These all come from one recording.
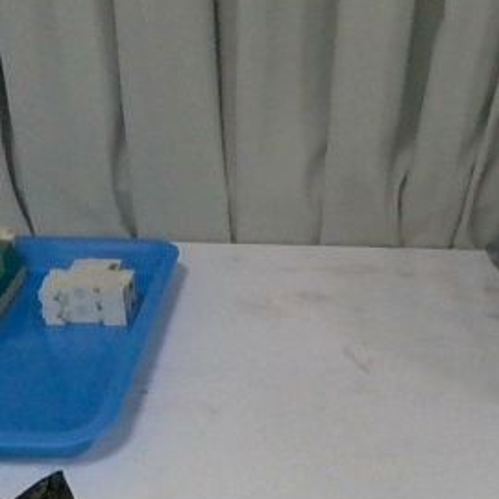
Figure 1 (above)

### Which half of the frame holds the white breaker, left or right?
left

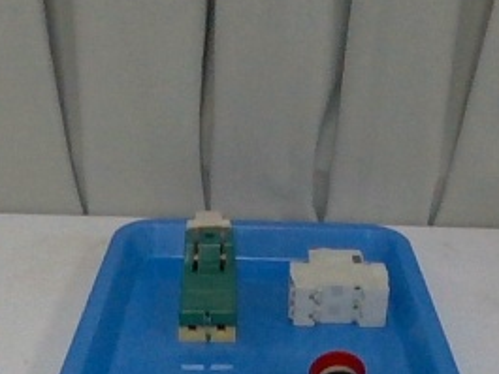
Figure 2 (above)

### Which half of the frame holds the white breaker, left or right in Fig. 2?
right

